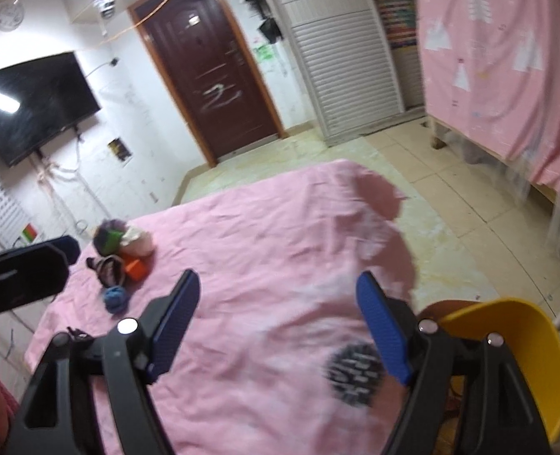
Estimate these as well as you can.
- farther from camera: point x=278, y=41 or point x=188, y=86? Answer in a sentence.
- It's point x=188, y=86.
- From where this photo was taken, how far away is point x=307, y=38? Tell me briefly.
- Approximately 1.48 m.
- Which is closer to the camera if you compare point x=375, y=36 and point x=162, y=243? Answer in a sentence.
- Point x=162, y=243 sits closer.
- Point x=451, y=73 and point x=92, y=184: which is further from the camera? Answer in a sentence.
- Point x=92, y=184 is deeper.
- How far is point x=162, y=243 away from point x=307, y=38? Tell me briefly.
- About 1.82 m.
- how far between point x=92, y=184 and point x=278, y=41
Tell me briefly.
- Straight line: 1.75 m.
